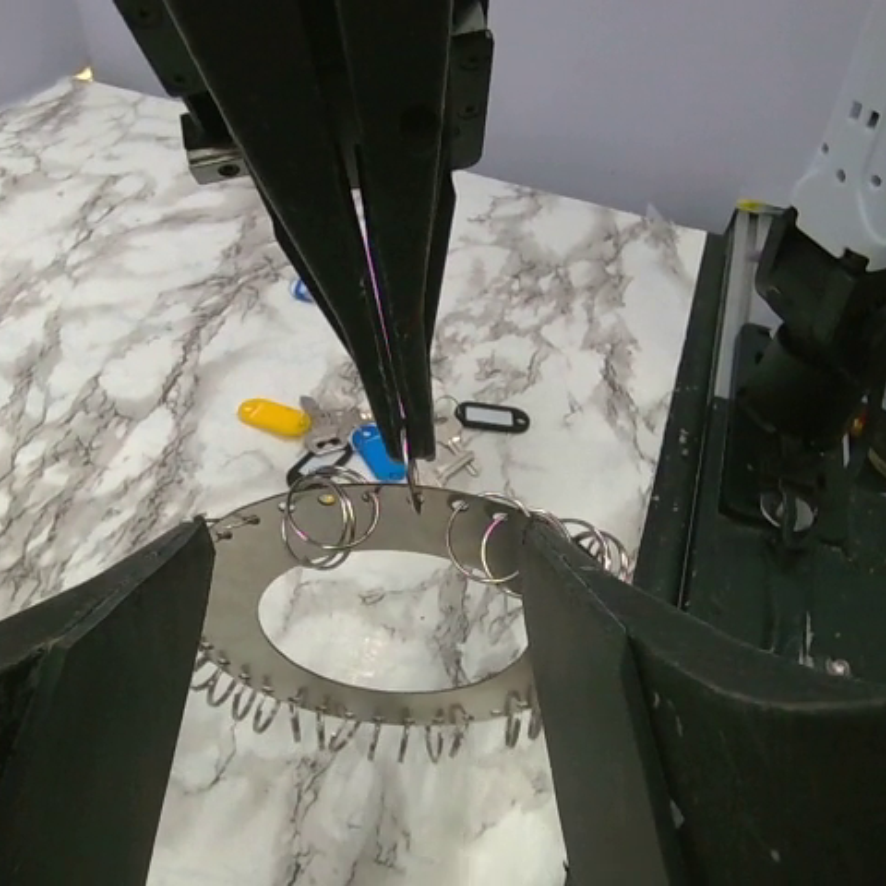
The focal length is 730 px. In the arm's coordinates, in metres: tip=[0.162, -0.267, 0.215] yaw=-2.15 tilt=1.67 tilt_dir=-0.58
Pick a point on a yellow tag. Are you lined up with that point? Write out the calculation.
Yellow tag: pixel (272, 416)
Spot straight below the gripper: (357, 853)
Error right in the picture ≈ -0.061 m
Error up in the picture ≈ 0.243 m
Picture right, in the arm's axes = (cos(yaw), sin(yaw)) = (cos(-2.15), sin(-2.15)) = (-0.547, -0.837)
Picture up, in the arm's axes = (-sin(yaw), cos(yaw)) = (0.837, -0.547)
Move = error right × picture right + error up × picture up = -0.061 × (-0.547, -0.837) + 0.243 × (0.837, -0.547) = (0.237, -0.082) m
Goal = tip + move = (0.162, -0.267) + (0.237, -0.082) = (0.399, -0.349) m
Distance to move = √(0.237² + (-0.082)²) = 0.251 m
Lined up (within 0.02 m)? 0.251 ≥ 0.02, so no
